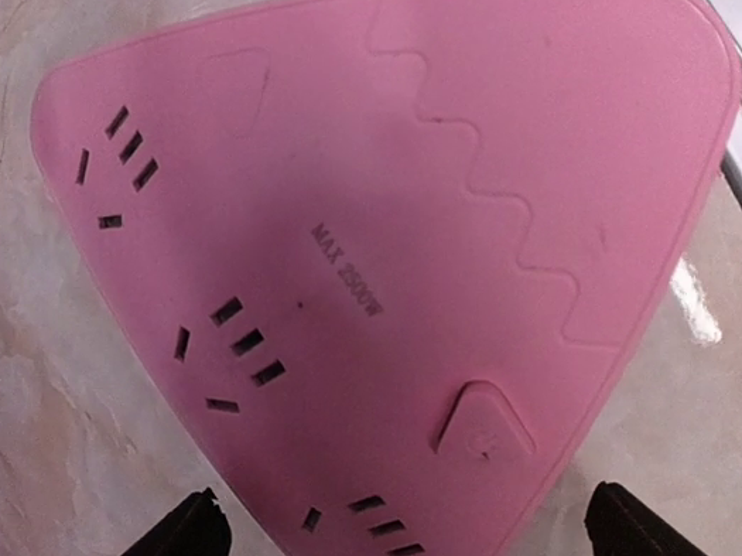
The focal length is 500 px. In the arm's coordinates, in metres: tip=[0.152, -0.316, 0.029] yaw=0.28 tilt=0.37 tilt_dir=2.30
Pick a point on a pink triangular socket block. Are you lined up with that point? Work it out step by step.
Pink triangular socket block: at (348, 205)
Where the gripper would land: (404, 518)
Offset right in the picture: about -0.004 m
Offset up in the picture: about 0.063 m
Picture right, in the arm's axes = (cos(yaw), sin(yaw)) = (cos(0.28), sin(0.28)) = (0.961, 0.276)
Picture up, in the arm's axes = (-sin(yaw), cos(yaw)) = (-0.276, 0.961)
Move = offset right * picture right + offset up * picture up = -0.004 * (0.961, 0.276) + 0.063 * (-0.276, 0.961) = (-0.021, 0.059) m
Target = tip + move = (0.152, -0.316) + (-0.021, 0.059) = (0.131, -0.257) m
Distance to move = sqrt((-0.021)^2 + 0.059^2) = 0.063 m
Lined up (within 0.02 m)? 0.063 >= 0.02, so no
